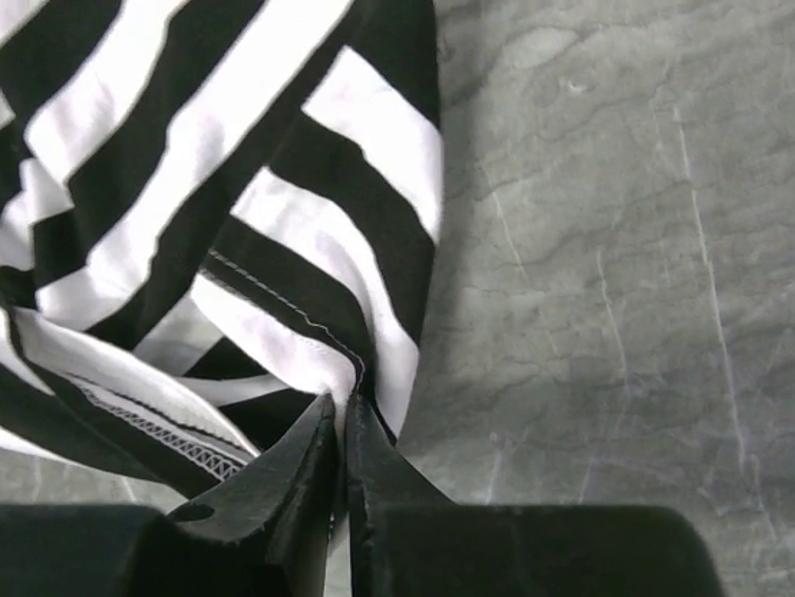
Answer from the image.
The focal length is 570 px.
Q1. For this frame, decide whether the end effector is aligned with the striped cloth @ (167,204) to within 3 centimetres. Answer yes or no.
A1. No.

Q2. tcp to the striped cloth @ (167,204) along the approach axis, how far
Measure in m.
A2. 0.062 metres.

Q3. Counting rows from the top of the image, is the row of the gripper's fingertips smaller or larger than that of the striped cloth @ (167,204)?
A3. Larger.

